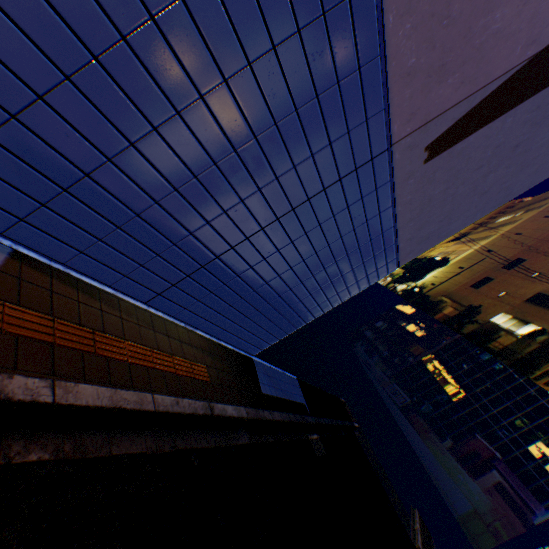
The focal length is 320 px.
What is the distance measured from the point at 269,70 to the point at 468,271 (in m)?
40.2

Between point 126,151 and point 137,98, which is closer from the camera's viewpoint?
point 137,98

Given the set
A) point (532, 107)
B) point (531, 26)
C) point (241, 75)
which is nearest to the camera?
point (241, 75)

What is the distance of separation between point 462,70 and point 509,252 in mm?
38678

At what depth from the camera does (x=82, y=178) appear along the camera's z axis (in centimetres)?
317

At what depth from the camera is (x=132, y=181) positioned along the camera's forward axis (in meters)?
3.42

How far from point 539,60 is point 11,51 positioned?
647 cm

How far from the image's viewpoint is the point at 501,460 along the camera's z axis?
82.1 m

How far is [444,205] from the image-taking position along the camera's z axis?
22.3 ft

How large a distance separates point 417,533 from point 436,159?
20.6m

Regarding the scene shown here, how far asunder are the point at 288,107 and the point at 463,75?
264 centimetres

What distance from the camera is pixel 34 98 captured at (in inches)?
99.1

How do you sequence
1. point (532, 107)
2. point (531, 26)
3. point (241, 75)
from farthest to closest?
point (532, 107) → point (531, 26) → point (241, 75)

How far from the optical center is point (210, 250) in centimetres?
479

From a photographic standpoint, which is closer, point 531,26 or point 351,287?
point 531,26

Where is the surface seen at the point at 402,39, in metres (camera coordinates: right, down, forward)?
(1.43, -2.62, 3.44)

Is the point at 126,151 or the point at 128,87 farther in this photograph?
the point at 126,151

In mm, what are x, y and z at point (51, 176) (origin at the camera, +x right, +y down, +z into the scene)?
(-2146, -949, 3039)

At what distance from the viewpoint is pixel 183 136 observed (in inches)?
128

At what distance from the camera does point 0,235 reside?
3312 millimetres

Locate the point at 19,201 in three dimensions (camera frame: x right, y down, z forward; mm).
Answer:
(-2493, -720, 3100)

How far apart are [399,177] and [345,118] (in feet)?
6.31

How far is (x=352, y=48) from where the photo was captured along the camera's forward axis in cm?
326
